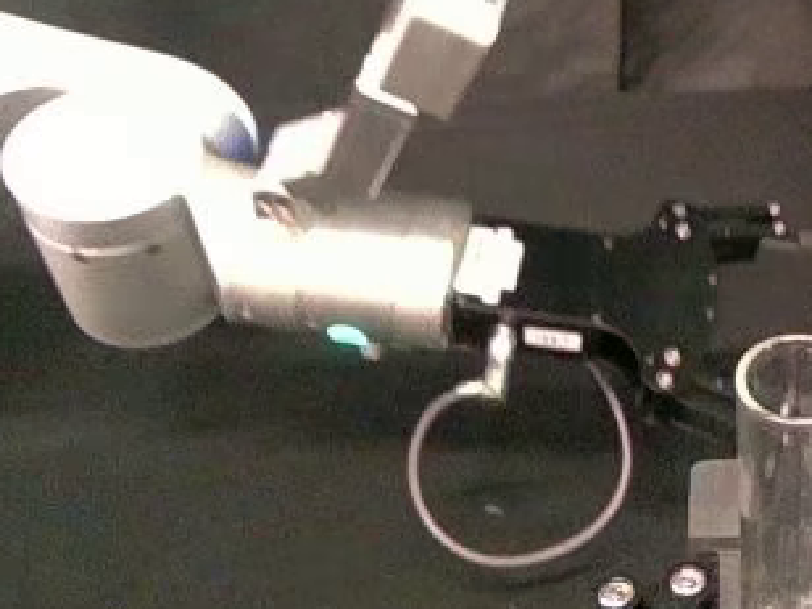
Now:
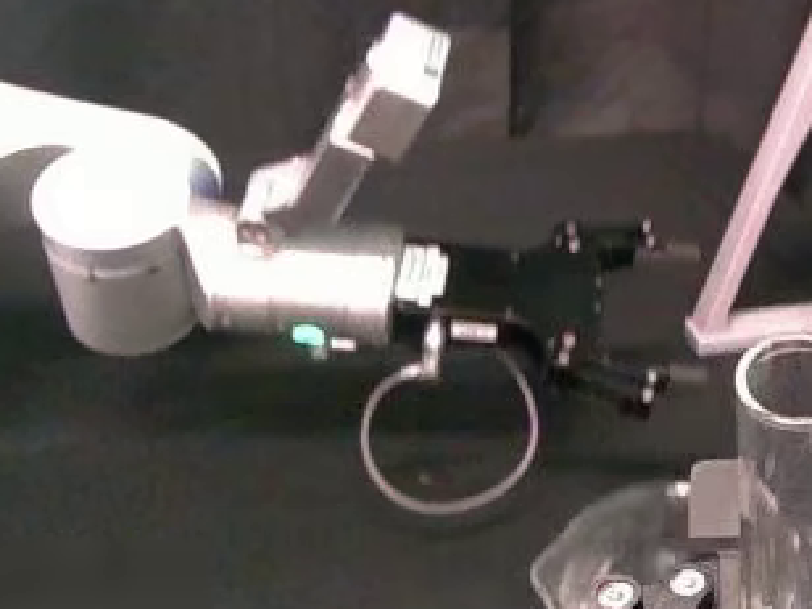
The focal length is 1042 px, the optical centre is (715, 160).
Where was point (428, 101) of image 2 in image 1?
[483, 38]
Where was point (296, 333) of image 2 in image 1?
[333, 333]
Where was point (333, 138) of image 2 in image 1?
[365, 87]
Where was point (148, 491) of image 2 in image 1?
[168, 508]
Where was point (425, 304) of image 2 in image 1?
[492, 302]
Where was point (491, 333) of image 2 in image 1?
[575, 342]
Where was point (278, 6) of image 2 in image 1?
out of view
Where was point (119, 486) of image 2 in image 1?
[136, 499]
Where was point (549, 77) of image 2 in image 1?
[664, 27]
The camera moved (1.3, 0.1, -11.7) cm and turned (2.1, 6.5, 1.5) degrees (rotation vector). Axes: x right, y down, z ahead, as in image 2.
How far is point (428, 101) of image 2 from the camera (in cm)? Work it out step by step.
In image 1: (483, 38)
Lens distortion: small
Corrected for the turn = (483, 38) rotated by (-2.1, -6.5, -1.5) degrees = (353, 81)
Shift in x = 353 - 428 = -75 px
Pixels from centre = 353 - 715 = -362 px
Depth = (focal length * move right - pixels from centre * move ahead) / shift = (1042 * 1.3 - (-362) * (-11.7)) / (-75) = (1354.6 - 4235.4) / (-75) = -2880.8 / (-75) = 38.4 cm
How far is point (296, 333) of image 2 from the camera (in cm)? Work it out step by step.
In image 1: (333, 333)
Lens distortion: small
Corrected for the turn = (333, 333) rotated by (-2.1, -6.5, -1.5) degrees = (195, 394)
Shift in x = 195 - 296 = -101 px
Pixels from centre = 195 - 715 = -520 px
Depth = (focal length * move right - pixels from centre * move ahead) / shift = (1042 * 1.3 - (-520) * (-11.7)) / (-101) = (1354.6 - 6084) / (-101) = -4729.4 / (-101) = 46.8 cm
